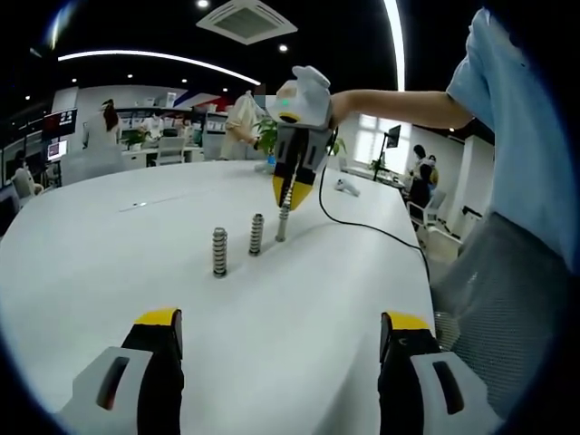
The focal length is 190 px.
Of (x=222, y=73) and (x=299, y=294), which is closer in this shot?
(x=299, y=294)

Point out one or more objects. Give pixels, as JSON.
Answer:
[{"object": "table", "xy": [110, 227]}]

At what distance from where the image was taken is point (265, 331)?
0.15 metres

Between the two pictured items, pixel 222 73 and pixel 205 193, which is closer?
pixel 205 193

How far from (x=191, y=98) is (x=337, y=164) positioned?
4746mm

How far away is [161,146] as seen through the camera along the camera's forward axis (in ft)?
7.39

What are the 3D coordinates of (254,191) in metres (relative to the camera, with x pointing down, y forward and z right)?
(-0.102, 0.575, -0.094)

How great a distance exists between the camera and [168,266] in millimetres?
199

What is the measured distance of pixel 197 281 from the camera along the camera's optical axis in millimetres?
191

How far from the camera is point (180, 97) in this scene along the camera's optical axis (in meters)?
4.19

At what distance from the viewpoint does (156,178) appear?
600 millimetres

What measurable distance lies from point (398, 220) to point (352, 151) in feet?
16.01

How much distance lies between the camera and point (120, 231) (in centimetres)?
23.9

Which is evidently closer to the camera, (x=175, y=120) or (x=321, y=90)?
(x=321, y=90)

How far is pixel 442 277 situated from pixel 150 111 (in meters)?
6.19

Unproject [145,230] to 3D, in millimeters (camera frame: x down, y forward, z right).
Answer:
(9, 260, -234)

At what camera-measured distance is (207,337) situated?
5.15 inches

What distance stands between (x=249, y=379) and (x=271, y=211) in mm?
359
